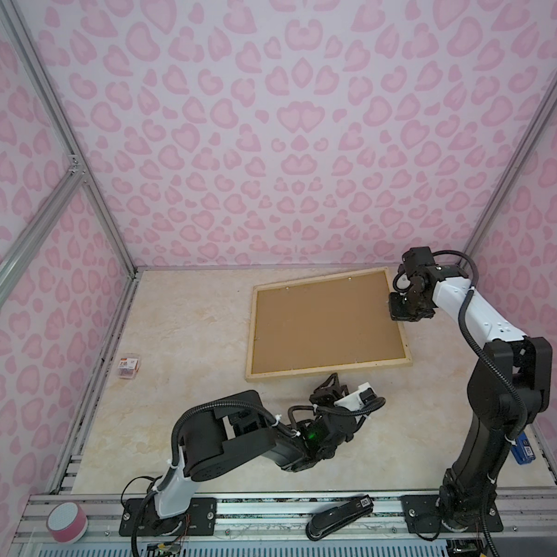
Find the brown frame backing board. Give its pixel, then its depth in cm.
(346, 320), 106.7 cm
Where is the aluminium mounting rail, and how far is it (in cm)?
(417, 523), 73.6 cm
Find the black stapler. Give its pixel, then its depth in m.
(327, 520), 0.692 m
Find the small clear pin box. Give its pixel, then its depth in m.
(128, 367), 0.967 m
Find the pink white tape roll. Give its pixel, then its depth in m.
(67, 521), 0.690 m
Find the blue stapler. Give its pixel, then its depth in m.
(522, 452), 0.804 m
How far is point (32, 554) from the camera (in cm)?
71.1
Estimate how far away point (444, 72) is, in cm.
81.5
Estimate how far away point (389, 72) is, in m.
0.817
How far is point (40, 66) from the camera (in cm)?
76.9
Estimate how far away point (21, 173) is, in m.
0.761
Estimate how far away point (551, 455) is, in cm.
87.6
